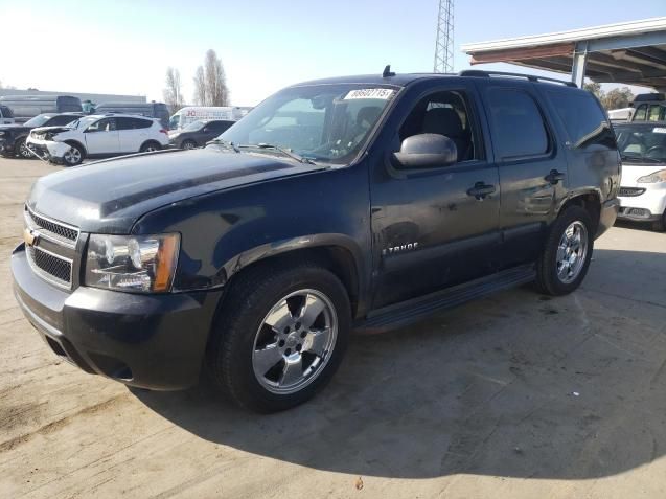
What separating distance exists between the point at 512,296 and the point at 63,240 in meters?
3.97

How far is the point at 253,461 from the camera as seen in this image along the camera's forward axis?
2.69m

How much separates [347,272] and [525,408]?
4.33 ft

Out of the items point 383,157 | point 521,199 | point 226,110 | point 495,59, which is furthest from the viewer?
point 226,110

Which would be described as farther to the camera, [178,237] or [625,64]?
[625,64]

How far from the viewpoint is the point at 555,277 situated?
499 centimetres

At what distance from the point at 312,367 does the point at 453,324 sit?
1.68m

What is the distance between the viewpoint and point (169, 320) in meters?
2.51

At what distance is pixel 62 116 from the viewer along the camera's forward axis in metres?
22.5

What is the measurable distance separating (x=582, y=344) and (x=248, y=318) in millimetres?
2755

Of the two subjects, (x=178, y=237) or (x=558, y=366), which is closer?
(x=178, y=237)

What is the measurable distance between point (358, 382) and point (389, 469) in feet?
2.83

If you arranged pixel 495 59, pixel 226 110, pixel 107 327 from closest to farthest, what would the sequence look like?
pixel 107 327 < pixel 495 59 < pixel 226 110

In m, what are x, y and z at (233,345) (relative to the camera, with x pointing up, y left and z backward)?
(-0.49, 0.50, -2.73)

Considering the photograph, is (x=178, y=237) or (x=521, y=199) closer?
(x=178, y=237)

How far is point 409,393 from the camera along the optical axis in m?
3.35

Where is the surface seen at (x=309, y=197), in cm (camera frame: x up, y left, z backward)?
(29, 13, -296)

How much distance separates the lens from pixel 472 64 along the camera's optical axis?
61.4 ft

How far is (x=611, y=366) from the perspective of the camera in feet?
12.4

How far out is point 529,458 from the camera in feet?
8.98

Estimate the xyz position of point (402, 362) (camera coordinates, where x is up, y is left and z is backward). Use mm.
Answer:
(-786, -480, -3771)

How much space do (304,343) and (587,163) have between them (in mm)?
3451

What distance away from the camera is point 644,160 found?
881cm
